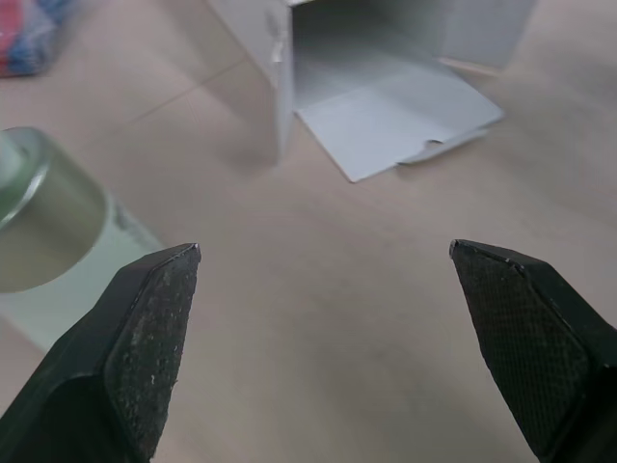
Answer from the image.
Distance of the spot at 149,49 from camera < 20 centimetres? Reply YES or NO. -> NO
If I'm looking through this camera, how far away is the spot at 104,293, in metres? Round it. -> 0.07
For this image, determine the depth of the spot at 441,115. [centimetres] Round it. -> 30
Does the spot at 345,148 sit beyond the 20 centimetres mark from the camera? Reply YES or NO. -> YES
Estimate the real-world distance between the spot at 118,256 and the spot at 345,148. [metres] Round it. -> 0.17
